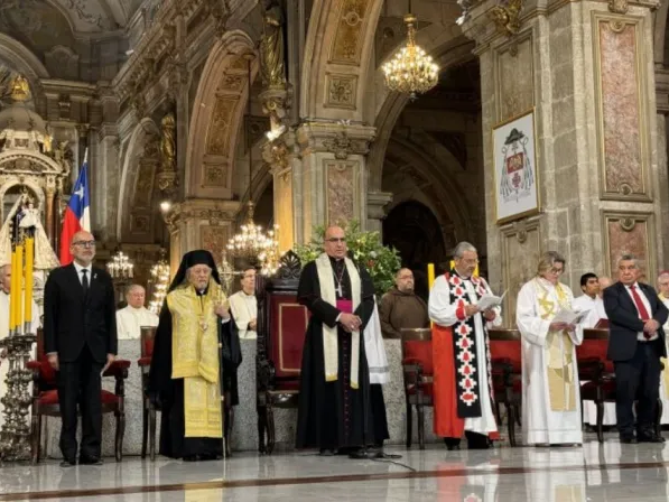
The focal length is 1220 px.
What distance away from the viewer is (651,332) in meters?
8.51

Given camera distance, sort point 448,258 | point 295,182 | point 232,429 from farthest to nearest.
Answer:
1. point 448,258
2. point 295,182
3. point 232,429

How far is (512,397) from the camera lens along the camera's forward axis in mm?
8945

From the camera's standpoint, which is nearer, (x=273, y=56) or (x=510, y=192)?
(x=510, y=192)

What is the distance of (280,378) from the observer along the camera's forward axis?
8.60 m

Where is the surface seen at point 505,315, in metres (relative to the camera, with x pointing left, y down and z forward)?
(-1.61, 0.60, 11.43)

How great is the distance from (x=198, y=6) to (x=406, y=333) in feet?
45.3

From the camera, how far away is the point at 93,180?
28172 millimetres

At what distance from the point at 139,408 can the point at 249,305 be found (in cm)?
331

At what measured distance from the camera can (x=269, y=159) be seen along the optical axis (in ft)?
56.3

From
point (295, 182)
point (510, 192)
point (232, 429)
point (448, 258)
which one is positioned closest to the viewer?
point (232, 429)

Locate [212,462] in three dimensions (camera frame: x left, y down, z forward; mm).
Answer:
(751, 1299, 7476)

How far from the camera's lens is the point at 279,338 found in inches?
341

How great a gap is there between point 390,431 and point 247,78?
41.6ft

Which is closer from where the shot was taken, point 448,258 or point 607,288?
point 607,288

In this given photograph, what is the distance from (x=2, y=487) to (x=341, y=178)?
35.2 ft

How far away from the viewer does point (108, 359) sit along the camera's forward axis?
766 cm

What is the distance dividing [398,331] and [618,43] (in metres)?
3.17

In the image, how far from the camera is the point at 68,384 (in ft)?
24.7

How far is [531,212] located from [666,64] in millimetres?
8003

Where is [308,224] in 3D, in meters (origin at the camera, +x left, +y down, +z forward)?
(0.34, -0.35, 16.11)

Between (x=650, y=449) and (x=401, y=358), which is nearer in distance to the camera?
(x=650, y=449)

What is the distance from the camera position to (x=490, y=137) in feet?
37.7
